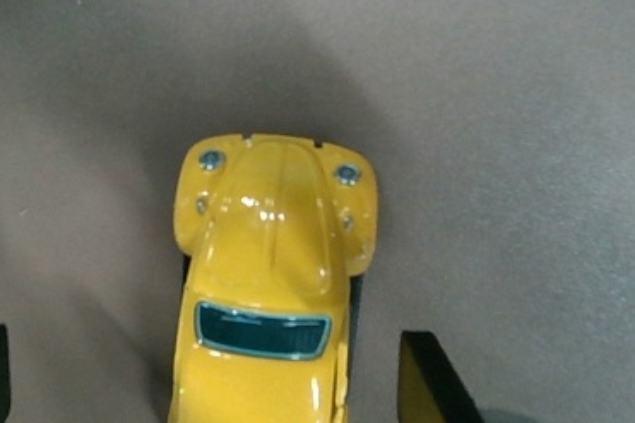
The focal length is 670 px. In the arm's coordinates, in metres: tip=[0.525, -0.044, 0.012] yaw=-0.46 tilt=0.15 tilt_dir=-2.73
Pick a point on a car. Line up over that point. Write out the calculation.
Car: pixel (267, 341)
Going straight down, the gripper lands at: (205, 367)
Error right in the image ~ 0.017 m
Error up in the image ~ 0.015 m
Image right, in the arm's axes = (cos(yaw), sin(yaw)) = (cos(-0.46), sin(-0.46)) = (0.896, -0.444)
Image up, in the arm's axes = (-sin(yaw), cos(yaw)) = (0.444, 0.896)
Move = error right * image right + error up * image up = 0.017 * (0.896, -0.444) + 0.015 * (0.444, 0.896) = (0.022, 0.006) m
New position = tip + move = (0.525, -0.044) + (0.022, 0.006) = (0.547, -0.038) m
Length of the move = sqrt(0.022**2 + 0.006**2) = 0.023 m
Lined up already (within 0.02 m)? 0.023 >= 0.02, so no
